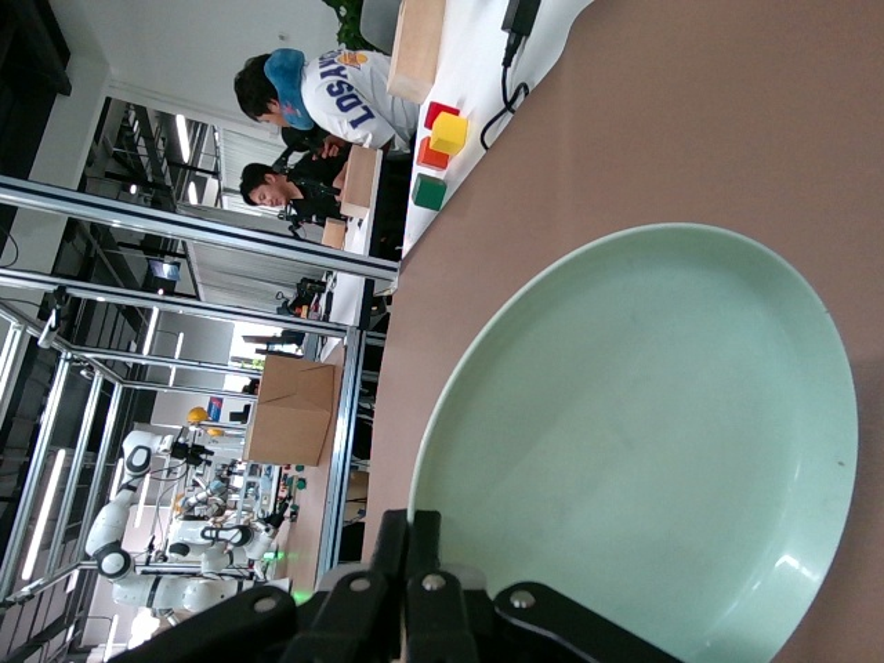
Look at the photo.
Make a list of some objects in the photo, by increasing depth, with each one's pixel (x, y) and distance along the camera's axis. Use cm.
- yellow cube: [449, 131]; 93.3 cm
- green cube: [428, 191]; 97.3 cm
- orange cube: [427, 156]; 101.7 cm
- cardboard box: [412, 75]; 144.0 cm
- cardboard box: [294, 415]; 205.3 cm

